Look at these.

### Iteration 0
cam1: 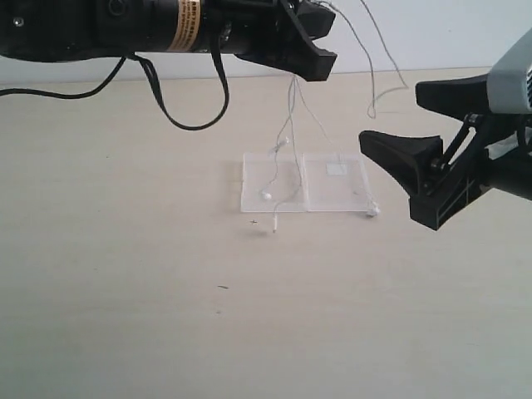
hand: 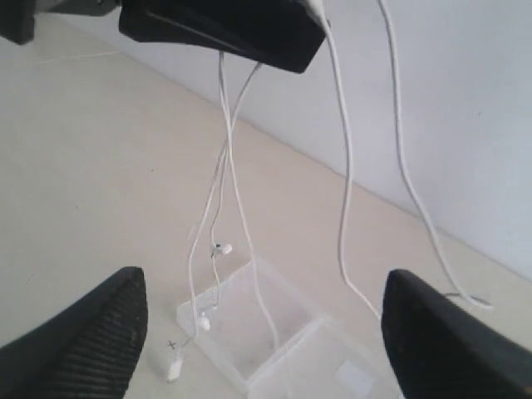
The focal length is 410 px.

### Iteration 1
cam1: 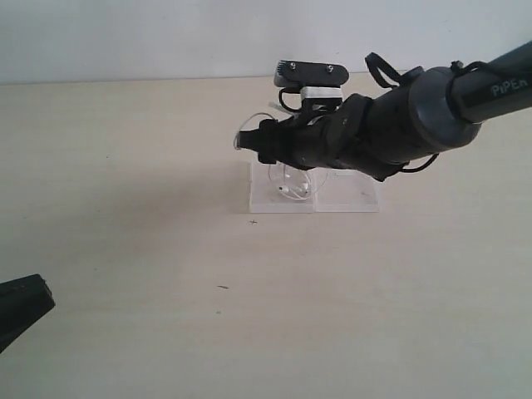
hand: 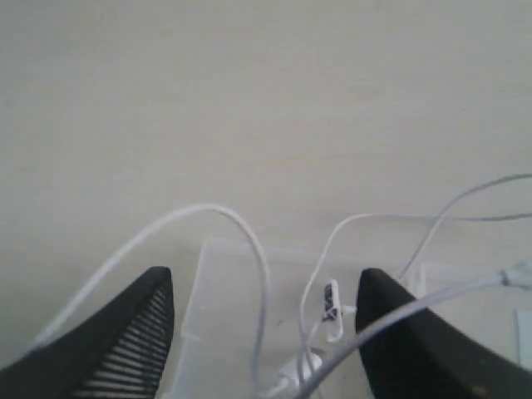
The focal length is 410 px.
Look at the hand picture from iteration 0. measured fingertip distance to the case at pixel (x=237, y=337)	290 mm
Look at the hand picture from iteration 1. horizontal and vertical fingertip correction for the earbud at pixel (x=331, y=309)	30 mm to the right, then 43 mm down
